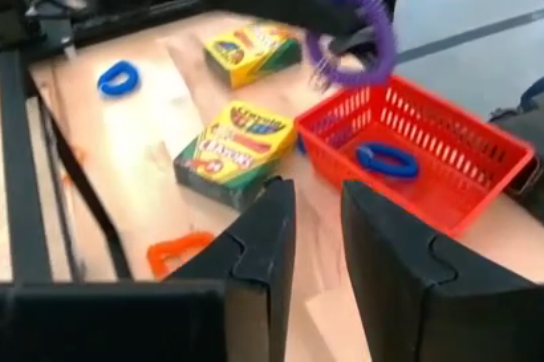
### Compute the norm of the vector from the yellow-and-green crayon box at pixel (255, 51) to the red basket at pixel (470, 157). In meters, please. Answer in a sentence.
Between the yellow-and-green crayon box at pixel (255, 51) and the red basket at pixel (470, 157), the distance is 0.253 meters.

### Find the true width of the yellow-and-green crayon box at pixel (255, 51). In meters, please. Answer in a sentence.
The yellow-and-green crayon box at pixel (255, 51) has a width of 0.106 meters.

### Estimate the camera's range to the red basket. In meters, please. Answer in a sentence.
The red basket is at a depth of 0.361 meters.

